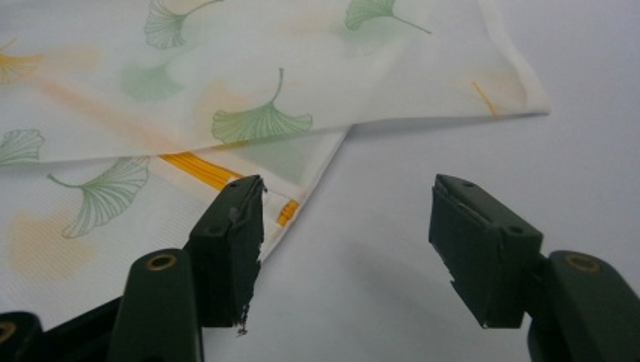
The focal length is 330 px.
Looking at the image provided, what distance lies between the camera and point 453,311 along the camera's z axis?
0.124 m

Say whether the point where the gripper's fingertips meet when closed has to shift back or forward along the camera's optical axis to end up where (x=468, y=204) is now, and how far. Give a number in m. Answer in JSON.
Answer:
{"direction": "back", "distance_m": 0.031}

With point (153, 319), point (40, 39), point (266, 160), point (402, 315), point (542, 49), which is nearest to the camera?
point (153, 319)

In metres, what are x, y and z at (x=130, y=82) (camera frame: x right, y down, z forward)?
(-0.123, -0.064, 0.212)

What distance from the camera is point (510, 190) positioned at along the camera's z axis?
0.146 metres

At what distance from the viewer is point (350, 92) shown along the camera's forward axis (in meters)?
0.187

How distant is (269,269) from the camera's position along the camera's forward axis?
0.138 m

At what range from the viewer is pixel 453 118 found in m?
0.171

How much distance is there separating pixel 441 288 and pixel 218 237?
0.097 meters

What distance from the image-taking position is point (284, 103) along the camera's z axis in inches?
7.34

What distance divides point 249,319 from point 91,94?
182 mm

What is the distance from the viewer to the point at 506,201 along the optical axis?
0.472ft

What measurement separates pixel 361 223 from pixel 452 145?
2.44 inches

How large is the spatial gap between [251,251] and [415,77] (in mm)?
149

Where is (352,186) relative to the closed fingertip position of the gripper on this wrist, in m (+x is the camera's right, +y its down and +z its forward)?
(0.007, -0.004, 0.043)

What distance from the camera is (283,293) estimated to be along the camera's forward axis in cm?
13.3

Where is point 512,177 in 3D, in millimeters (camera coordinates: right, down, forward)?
(89, -2, 150)

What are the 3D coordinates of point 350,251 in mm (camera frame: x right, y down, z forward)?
(13, 30, 140)

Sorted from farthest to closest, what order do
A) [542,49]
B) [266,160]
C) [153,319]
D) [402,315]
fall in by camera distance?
[542,49]
[266,160]
[402,315]
[153,319]

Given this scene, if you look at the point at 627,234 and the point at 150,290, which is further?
the point at 627,234

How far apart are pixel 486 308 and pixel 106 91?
238mm

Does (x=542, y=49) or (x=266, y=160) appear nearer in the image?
(x=266, y=160)

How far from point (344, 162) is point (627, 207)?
0.122m

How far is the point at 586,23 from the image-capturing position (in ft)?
0.666

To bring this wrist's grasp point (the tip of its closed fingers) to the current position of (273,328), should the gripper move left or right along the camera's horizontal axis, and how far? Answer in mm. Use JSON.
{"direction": "left", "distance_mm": 26}

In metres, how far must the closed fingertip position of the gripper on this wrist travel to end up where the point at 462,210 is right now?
0.041

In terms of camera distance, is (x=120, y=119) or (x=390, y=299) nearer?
(x=390, y=299)
